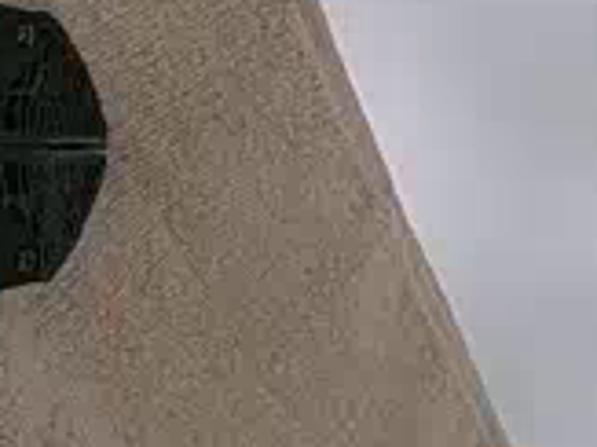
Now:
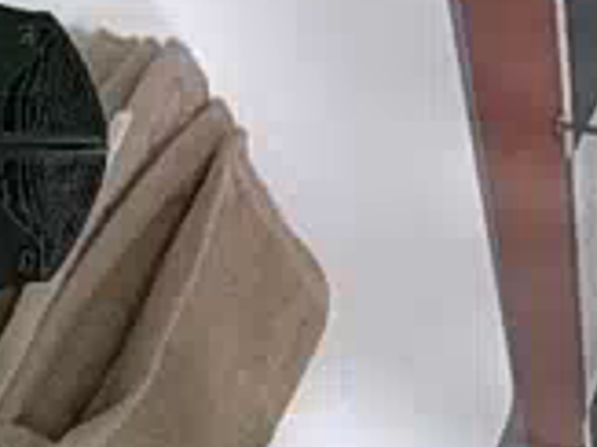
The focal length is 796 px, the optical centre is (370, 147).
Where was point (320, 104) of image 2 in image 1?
[494, 112]
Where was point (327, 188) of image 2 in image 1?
[510, 220]
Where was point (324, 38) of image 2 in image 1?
[493, 29]
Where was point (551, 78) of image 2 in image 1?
out of view
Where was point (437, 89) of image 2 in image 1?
out of view
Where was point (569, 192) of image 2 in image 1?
out of view
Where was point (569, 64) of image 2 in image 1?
out of view
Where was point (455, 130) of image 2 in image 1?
out of view
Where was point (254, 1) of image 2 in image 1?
out of view
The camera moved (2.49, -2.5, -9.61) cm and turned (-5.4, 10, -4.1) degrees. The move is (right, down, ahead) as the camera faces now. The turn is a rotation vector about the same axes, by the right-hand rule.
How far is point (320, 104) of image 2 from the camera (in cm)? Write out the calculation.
Same point in image 1: (494, 112)
Lens distortion: small
Corrected for the turn = (494, 112) rotated by (5.4, -10, 4.1) degrees = (359, 41)
Parallax in y = 41 − 104 = -63 px
Pixels from centre = 41 − 147 = -106 px
Depth = (focal length × move down − pixels from centre × move ahead) / parallax = (796 × (-2.5) − (-106) × (-9.61)) / (-63) = (-1990 − 1018.66) / (-63) = -3008.66 / (-63) = 47.8 cm
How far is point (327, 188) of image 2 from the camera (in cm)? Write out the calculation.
Same point in image 1: (510, 220)
Lens distortion: small
Corrected for the turn = (510, 220) rotated by (5.4, -10, 4.1) degrees = (367, 149)
Parallax in x = 367 − 327 = 40 px
Pixels from centre = 367 − 370 = -3 px
Depth = (focal length × move right − pixels from centre × move ahead) / parallax = (796 × 2.49 − (-3) × (-9.61)) / 40 = (1982.04 − 28.83) / 40 = 1953.21 / 40 = 48.8 cm
